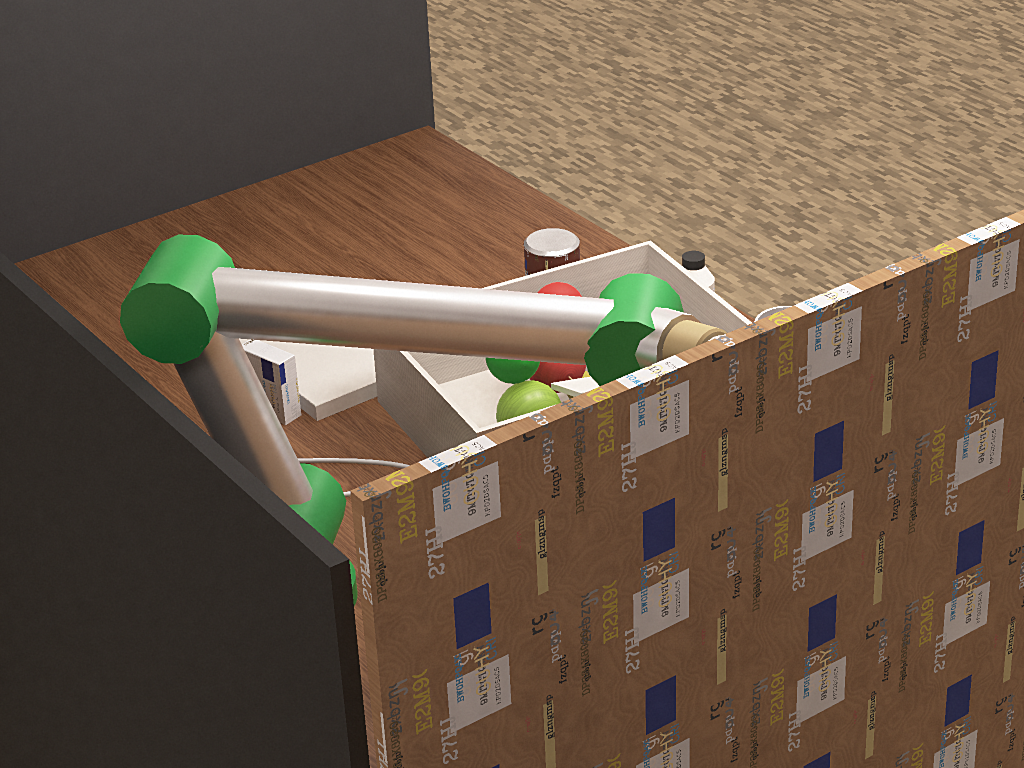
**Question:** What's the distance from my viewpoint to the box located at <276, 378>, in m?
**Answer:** The depth is 2.79 m.

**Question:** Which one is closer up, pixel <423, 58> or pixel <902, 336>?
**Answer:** Pretty sure it's pixel <902, 336>.

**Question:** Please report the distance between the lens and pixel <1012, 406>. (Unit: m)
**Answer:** Roughly 2.35 m.

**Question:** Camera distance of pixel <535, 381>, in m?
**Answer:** It's about 2.73 m away.

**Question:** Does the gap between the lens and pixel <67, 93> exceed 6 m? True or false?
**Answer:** false

